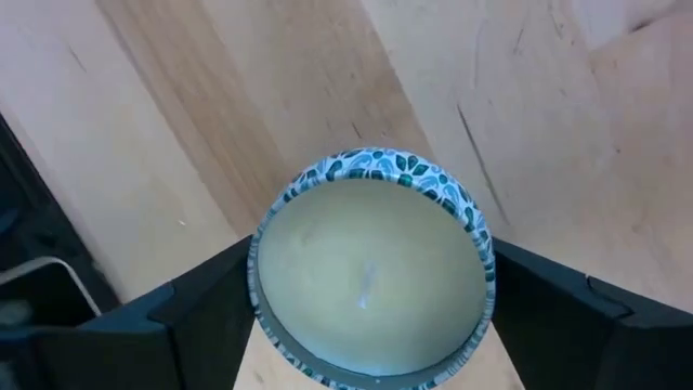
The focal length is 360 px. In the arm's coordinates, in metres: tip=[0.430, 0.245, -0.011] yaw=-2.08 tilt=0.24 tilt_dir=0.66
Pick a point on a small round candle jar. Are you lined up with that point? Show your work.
Small round candle jar: pixel (371, 276)
Spot straight below the gripper: (379, 254)
Gap right in the image ≈ 0.000 m
Gap up in the image ≈ 0.002 m
Image right, in the arm's axes = (cos(yaw), sin(yaw)) = (cos(-2.08), sin(-2.08)) = (-0.487, -0.873)
Image up, in the arm's axes = (-sin(yaw), cos(yaw)) = (0.873, -0.487)
Move = gap right * image right + gap up * image up = 0.000 * (-0.487, -0.873) + 0.002 * (0.873, -0.487) = (0.002, -0.001) m
New position = tip + move = (0.430, 0.245) + (0.002, -0.001) = (0.432, 0.244) m
Length of the move = sqrt(0.002^2 + (-0.001)^2) = 0.002 m
Lined up (within 0.02 m)? 0.002 < 0.02, so yes
